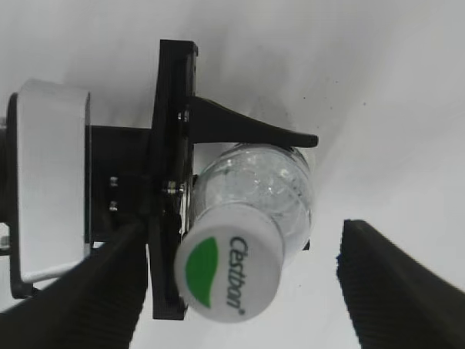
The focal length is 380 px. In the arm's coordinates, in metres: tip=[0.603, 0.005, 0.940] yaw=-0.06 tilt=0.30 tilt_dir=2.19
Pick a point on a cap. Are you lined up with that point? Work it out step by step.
Cap: pixel (238, 296)
Spot straight below the gripper: (244, 249)
Error right in the picture ≈ 0.000 m
Error up in the picture ≈ -0.006 m
Picture right, in the arm's axes = (cos(yaw), sin(yaw)) = (cos(-0.06), sin(-0.06)) = (0.998, -0.060)
Picture up, in the arm's axes = (-sin(yaw), cos(yaw)) = (0.060, 0.998)
Move = error right · picture right + error up · picture up = 0.000 · (0.998, -0.060) + (-0.006) · (0.060, 0.998) = (0.000, -0.006) m
Target = tip + move = (0.603, 0.005) + (0.000, -0.006) = (0.603, -0.001) m
Length of the move = √(0.000² + (-0.006)²) = 0.006 m
Lined up (within 0.02 m)? 0.006 < 0.02, so yes
